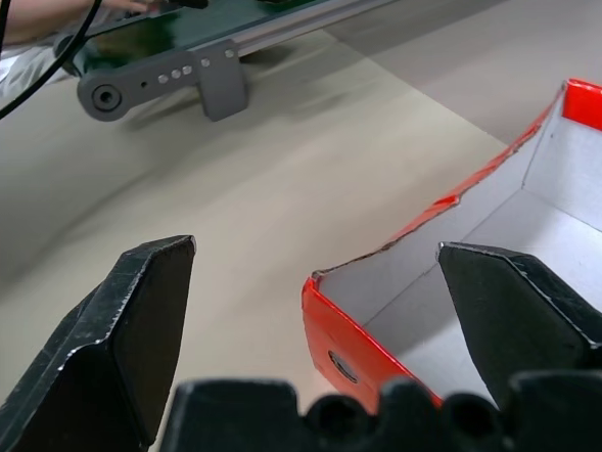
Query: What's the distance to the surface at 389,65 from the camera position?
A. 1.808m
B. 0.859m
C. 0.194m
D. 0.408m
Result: D
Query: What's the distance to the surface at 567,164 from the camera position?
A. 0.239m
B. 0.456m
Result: A
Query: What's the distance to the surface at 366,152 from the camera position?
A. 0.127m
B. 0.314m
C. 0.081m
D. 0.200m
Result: B
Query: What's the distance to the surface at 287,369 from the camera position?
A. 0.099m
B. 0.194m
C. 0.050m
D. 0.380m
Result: B
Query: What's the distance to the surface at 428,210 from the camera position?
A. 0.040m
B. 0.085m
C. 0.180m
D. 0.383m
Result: C
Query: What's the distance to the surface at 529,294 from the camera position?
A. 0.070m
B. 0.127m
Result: A
